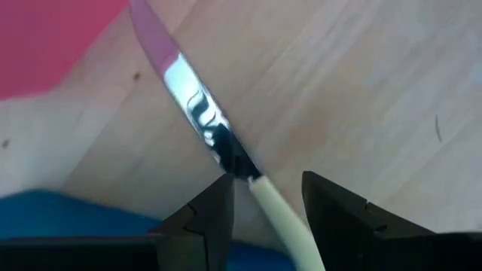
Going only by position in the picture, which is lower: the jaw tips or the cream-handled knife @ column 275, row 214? In the picture, the cream-handled knife @ column 275, row 214 appears lower than the jaw tips.
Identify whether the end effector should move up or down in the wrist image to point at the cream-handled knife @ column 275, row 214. Direction: down.
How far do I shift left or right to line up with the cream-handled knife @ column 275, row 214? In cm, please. Roughly 0.7 cm right.
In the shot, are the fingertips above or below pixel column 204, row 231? The fingertips appear above pixel column 204, row 231 in the shot.
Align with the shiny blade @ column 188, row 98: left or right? Left for the shiny blade @ column 188, row 98.
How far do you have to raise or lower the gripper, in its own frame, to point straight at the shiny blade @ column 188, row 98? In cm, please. I'd say 3.2 cm up.
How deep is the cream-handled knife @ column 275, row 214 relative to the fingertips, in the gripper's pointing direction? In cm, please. About 0.9 cm, forward only.
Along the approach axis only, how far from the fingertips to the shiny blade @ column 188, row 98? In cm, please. Roughly 2.4 cm ahead of the tips.
